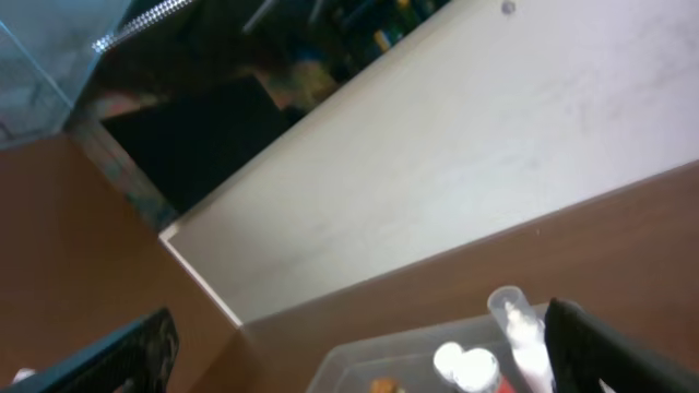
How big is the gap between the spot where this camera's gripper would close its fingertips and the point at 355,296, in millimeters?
732

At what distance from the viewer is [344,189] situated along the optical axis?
74.3cm

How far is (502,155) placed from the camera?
1.947 feet

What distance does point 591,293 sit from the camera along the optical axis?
0.425m

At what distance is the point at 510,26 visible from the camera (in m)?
0.506

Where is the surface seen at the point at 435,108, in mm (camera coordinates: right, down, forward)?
(150, -146, 598)

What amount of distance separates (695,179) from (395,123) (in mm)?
428

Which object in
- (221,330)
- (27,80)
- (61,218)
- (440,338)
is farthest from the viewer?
(27,80)

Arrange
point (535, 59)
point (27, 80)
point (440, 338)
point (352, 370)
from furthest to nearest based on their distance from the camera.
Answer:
point (27, 80), point (535, 59), point (352, 370), point (440, 338)

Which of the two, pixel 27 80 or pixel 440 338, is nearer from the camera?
pixel 440 338

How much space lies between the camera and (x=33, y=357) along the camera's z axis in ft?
2.454

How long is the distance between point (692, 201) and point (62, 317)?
1.189 m

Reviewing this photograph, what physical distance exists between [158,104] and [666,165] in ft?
3.813

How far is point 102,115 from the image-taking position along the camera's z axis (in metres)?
1.119

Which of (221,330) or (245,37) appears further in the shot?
(221,330)

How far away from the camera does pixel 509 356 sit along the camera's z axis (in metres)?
0.363

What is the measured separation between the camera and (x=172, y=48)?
0.950m

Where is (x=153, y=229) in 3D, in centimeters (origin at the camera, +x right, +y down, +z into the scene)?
(-58.6, 10.5, 107.1)

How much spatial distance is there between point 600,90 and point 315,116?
1.530 ft

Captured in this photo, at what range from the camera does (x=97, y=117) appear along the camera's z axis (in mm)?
1113

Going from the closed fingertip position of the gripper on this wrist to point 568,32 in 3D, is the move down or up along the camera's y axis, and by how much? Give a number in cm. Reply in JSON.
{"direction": "up", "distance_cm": 26.0}

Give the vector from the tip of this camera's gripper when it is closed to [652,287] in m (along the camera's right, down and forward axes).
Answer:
(0.335, 0.066, 0.289)

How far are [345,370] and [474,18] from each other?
0.531 m

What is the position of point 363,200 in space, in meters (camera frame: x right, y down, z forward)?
(0.035, 0.010, 0.737)

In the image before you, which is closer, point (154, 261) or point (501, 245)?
point (501, 245)

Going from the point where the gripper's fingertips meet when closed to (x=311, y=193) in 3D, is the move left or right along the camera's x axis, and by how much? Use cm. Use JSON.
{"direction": "left", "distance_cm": 7.6}

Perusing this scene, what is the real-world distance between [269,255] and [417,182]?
45.8 centimetres
